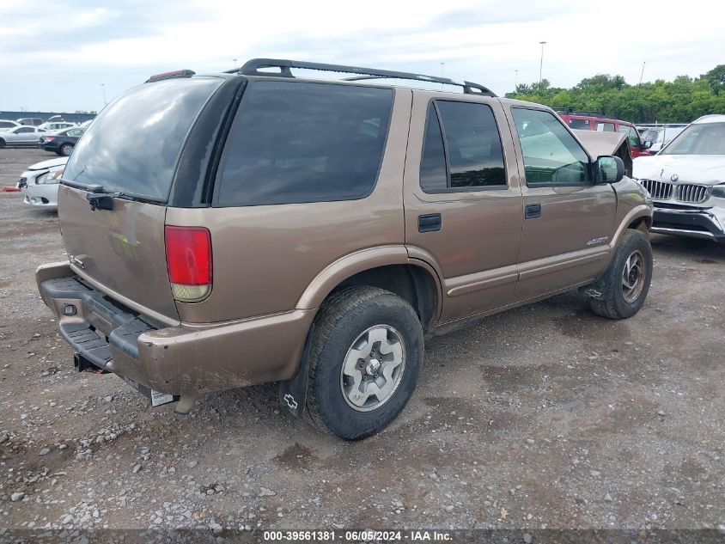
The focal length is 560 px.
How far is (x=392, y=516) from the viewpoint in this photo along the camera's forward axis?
98.3 inches

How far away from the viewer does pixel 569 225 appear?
403 cm

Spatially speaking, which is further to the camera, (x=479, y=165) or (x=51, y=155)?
(x=51, y=155)

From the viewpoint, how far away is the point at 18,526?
239cm

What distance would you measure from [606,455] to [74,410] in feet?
9.93

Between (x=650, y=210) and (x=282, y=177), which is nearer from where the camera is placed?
(x=282, y=177)

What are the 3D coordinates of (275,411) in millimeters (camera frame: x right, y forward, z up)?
(-527, 3359, -841)

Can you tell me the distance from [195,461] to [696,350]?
12.3 ft

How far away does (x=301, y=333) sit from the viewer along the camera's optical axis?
265 centimetres

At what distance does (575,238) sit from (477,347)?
1105mm

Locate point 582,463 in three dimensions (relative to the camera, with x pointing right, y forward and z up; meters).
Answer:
(1.14, 2.87, -0.99)

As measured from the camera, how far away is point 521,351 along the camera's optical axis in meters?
4.28

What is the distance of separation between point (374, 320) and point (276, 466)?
90cm

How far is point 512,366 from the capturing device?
4.01 meters

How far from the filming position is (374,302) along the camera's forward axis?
2885 mm

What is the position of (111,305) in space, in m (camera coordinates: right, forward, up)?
(-1.30, 2.88, -0.17)

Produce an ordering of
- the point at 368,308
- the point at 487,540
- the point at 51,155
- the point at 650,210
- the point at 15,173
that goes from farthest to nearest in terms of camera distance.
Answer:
1. the point at 51,155
2. the point at 15,173
3. the point at 650,210
4. the point at 368,308
5. the point at 487,540

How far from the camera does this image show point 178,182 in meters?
2.34

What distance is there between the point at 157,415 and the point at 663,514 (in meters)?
2.68

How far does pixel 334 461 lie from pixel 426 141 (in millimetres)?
1817

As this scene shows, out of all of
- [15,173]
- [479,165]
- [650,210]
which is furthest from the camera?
[15,173]

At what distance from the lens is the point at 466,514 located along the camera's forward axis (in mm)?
2508

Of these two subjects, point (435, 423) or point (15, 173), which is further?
point (15, 173)
